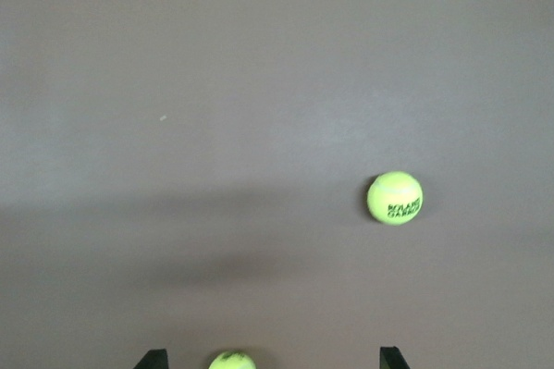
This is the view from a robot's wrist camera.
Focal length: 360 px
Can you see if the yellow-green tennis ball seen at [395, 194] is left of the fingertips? No.
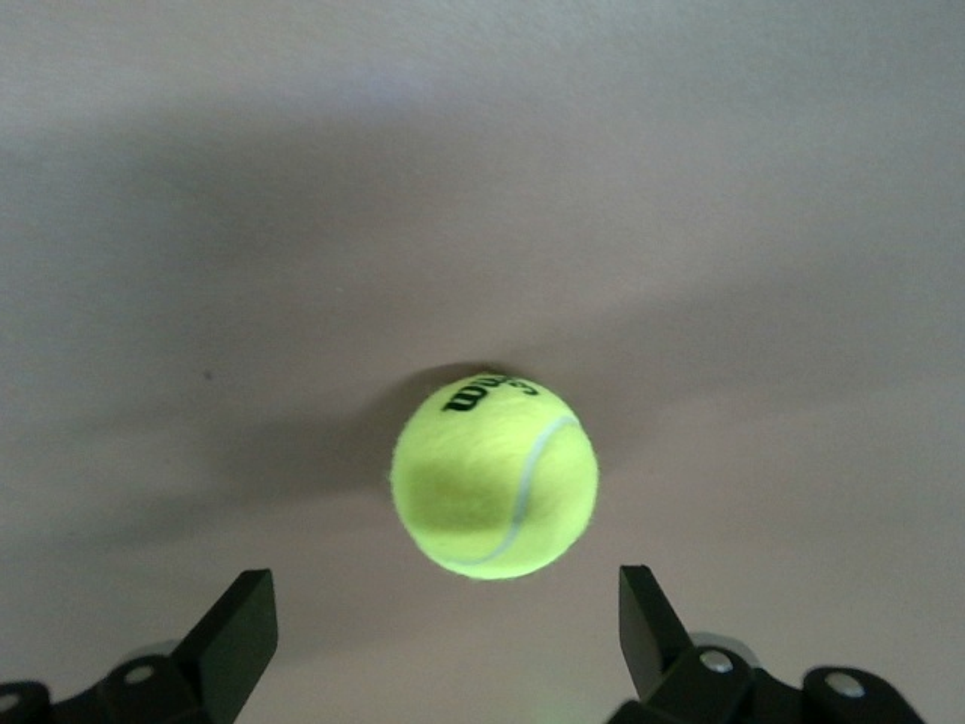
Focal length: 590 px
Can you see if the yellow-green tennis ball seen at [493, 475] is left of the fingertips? No.
